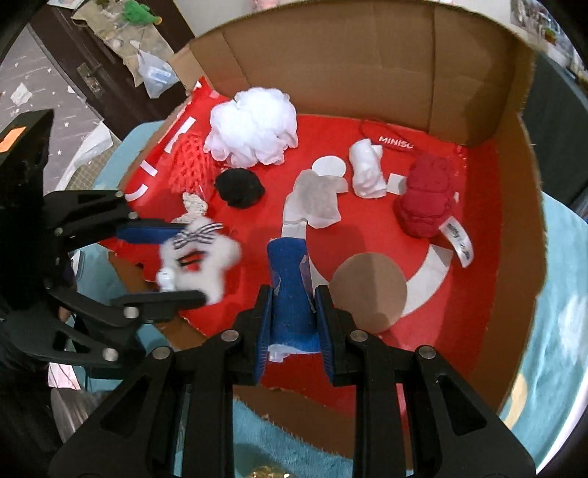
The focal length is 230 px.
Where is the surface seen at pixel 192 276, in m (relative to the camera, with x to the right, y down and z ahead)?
(-0.064, 0.027, 0.134)

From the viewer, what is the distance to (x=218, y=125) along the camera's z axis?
0.605 feet

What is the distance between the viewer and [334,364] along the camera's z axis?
0.220 ft

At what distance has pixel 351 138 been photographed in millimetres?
210

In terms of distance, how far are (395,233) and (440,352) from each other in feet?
0.31

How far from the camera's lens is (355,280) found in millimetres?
145

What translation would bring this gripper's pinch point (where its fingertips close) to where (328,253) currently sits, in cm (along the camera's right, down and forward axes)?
(2.6, -2.3, 3.9)

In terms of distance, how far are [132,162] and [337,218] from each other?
24.0 cm

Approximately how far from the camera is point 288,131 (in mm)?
197

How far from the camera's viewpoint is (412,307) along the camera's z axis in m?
0.13

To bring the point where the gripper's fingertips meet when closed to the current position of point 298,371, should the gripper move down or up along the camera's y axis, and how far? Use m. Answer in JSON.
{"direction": "down", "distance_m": 0.056}

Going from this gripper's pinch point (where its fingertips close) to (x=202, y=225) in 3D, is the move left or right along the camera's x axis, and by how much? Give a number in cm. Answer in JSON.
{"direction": "left", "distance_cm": 6.4}

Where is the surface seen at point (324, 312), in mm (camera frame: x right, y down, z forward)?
(14, 34, 93)

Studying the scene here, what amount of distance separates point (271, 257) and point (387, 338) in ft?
0.31

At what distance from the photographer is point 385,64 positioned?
5.63 inches

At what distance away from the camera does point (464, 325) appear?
107 mm

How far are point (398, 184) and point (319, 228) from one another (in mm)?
81

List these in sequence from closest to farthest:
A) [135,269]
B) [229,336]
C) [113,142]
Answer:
[229,336] → [135,269] → [113,142]

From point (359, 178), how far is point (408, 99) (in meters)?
0.10

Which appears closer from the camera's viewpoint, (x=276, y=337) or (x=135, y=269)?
(x=276, y=337)

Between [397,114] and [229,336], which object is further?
[397,114]

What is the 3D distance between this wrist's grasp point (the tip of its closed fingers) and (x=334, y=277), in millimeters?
37

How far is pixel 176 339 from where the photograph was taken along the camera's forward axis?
0.14 metres

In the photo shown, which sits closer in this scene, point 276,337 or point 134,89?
point 276,337

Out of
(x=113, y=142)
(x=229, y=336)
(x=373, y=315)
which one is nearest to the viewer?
(x=229, y=336)

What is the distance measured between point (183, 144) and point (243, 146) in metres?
0.07

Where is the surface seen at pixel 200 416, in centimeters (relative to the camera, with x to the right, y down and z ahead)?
(-2.3, 4.7, 4.0)
